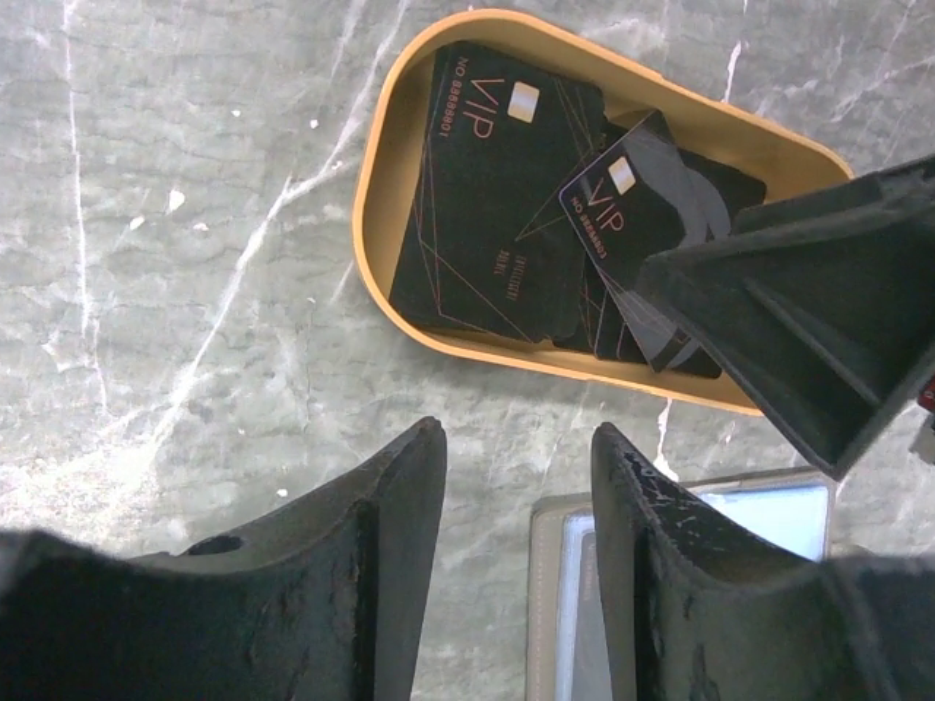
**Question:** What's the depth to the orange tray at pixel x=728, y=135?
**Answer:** roughly 22.7 centimetres

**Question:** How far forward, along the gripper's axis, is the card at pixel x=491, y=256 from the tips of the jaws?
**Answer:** roughly 7.4 centimetres

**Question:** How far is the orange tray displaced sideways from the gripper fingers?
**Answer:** 7.2 centimetres right

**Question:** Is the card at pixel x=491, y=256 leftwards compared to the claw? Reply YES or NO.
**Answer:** YES

